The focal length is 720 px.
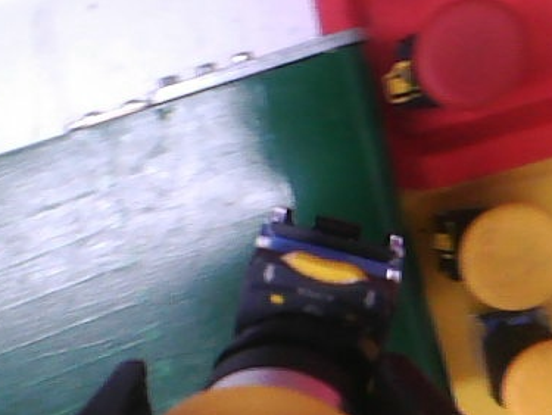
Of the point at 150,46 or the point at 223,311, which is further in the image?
the point at 150,46

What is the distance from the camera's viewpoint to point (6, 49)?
1.095ft

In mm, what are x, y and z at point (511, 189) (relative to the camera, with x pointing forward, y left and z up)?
(328, -105, 8)

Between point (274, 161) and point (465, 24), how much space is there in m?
0.080

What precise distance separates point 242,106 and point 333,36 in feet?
0.134

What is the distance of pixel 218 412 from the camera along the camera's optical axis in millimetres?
92

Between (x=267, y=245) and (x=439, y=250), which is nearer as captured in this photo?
(x=267, y=245)

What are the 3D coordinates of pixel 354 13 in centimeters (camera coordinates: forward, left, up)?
(30.6, -3.3, 8.1)

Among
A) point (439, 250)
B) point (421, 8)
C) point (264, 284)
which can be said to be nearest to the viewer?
point (264, 284)

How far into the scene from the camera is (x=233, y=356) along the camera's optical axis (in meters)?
0.112

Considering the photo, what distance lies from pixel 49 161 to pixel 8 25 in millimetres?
104

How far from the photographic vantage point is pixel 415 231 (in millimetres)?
328

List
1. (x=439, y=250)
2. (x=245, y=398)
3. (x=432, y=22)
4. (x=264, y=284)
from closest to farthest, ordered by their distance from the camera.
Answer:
(x=245, y=398) → (x=264, y=284) → (x=432, y=22) → (x=439, y=250)

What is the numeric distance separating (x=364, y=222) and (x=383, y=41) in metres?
0.101

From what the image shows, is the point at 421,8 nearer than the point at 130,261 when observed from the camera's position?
No

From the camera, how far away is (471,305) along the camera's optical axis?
13.05 inches

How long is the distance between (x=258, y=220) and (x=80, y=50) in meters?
0.133

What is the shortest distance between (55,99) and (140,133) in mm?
92

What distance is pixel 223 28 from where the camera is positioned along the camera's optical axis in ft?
1.085

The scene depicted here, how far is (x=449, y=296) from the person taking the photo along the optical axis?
332mm

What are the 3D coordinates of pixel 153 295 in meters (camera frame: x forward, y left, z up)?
(0.267, 0.045, -0.032)

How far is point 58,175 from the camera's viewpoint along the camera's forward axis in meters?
0.264

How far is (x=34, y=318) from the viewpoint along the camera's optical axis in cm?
26.8
